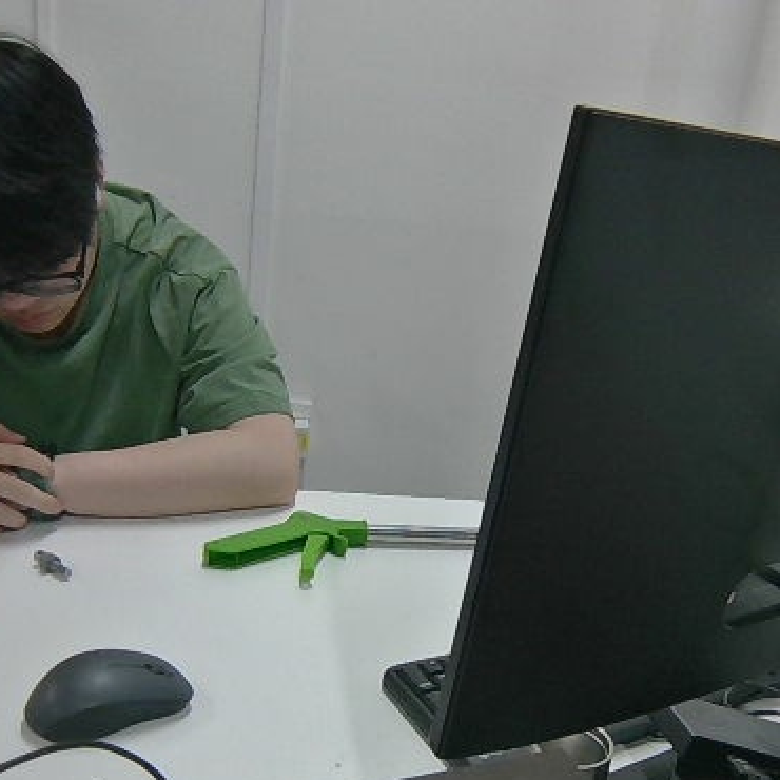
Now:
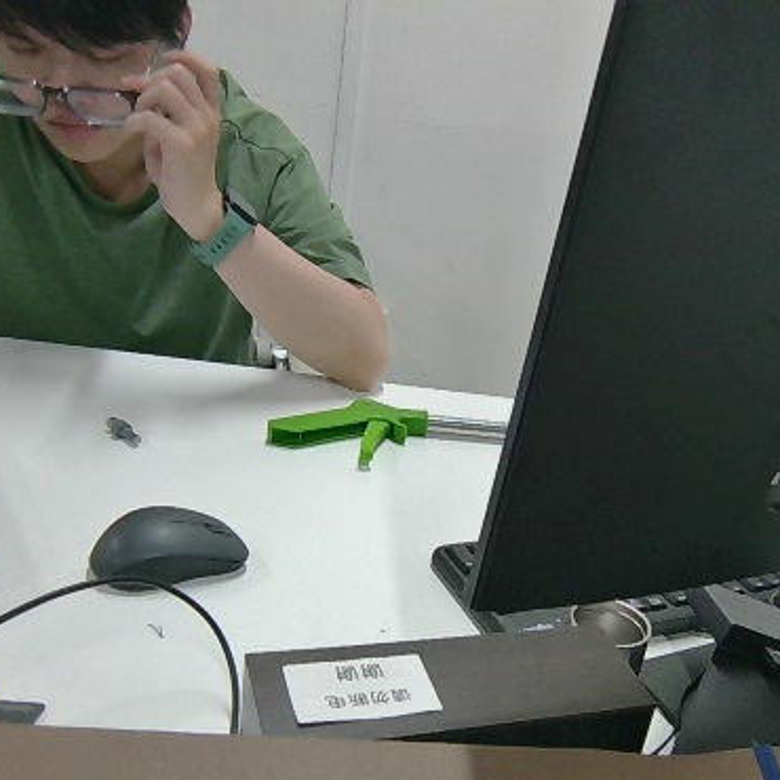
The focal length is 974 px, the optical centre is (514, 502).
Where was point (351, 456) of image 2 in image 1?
[291, 574]
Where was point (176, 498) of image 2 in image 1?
[111, 636]
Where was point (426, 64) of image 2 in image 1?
[340, 161]
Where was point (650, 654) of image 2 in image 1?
[611, 769]
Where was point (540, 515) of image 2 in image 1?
[505, 659]
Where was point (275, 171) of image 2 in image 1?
[193, 296]
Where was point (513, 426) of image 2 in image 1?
[475, 576]
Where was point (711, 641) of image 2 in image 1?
[669, 749]
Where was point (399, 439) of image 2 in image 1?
[339, 552]
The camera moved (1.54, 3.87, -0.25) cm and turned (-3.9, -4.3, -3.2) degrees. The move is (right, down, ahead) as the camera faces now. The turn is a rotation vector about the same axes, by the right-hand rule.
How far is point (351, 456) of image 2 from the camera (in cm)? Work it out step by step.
In image 1: (291, 574)
Lens distortion: small
With the camera's turn undone = (291, 574) rotated by (3.9, 4.3, 3.2) degrees = (365, 497)
Shift in y = 497 - 456 = 41 px
Pixels from centre = 497 - 502 = -5 px
Depth = (focal length × move down - pixels from centre × move ahead) / shift = (974 × 3.87 - (-5) × (-0.25)) / 41 = (3769.38 - 1.25) / 41 = 3768.13 / 41 = 91.9 cm
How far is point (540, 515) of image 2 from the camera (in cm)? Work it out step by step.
In image 1: (505, 659)
Lens distortion: small
With the camera's turn undone = (505, 659) rotated by (3.9, 4.3, 3.2) degrees = (571, 593)
Shift in y = 593 - 515 = 78 px
Pixels from centre = 593 - 502 = 91 px
Depth = (focal length × move down - pixels from centre × move ahead) / shift = (974 × 3.87 - 91 × (-0.25)) / 78 = (3769.38 - (-22.75)) / 78 = 3792.13 / 78 = 48.6 cm
